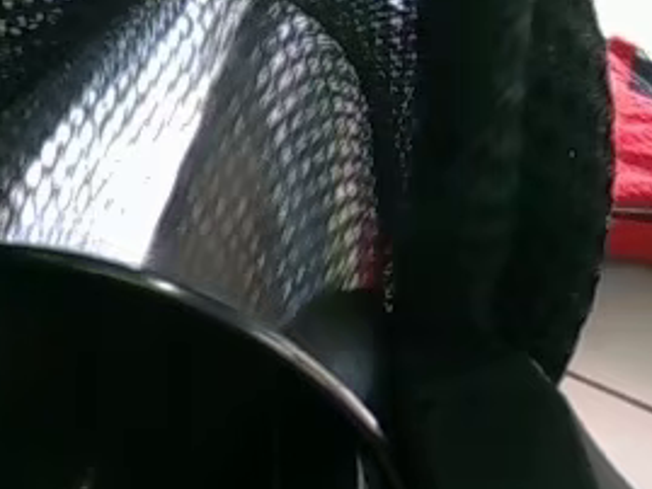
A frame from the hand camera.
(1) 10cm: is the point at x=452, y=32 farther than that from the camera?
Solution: No.
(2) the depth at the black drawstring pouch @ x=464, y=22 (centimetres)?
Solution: Maybe 7.7cm.
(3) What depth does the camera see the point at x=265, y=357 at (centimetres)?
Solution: 6.3cm.
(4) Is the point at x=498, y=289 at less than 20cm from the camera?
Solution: Yes.
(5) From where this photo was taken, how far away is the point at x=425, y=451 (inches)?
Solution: It's 2.4in away.
